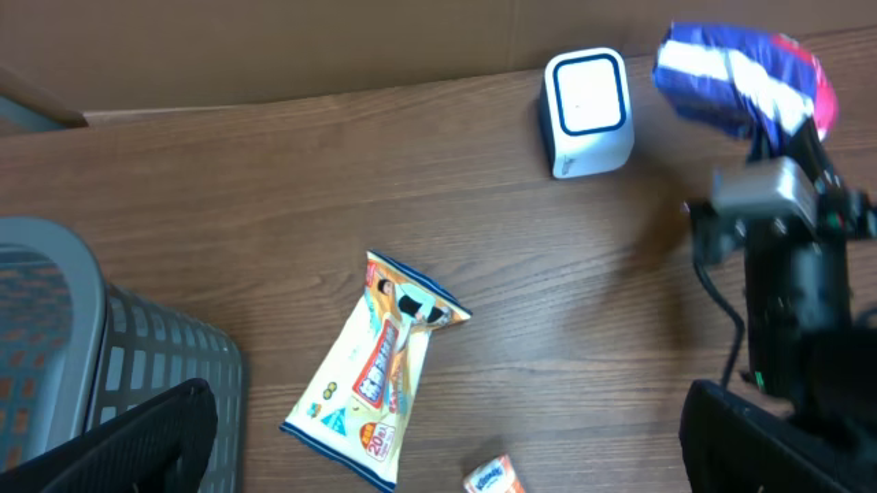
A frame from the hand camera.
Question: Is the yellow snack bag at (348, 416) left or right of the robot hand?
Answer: left

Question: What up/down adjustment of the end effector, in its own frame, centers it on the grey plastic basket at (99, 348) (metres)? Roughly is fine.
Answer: 0.09m down

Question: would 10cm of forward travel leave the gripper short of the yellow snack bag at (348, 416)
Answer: yes

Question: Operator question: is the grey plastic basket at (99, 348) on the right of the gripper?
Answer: no

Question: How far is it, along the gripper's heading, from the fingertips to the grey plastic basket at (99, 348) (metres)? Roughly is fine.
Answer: ~0.13m

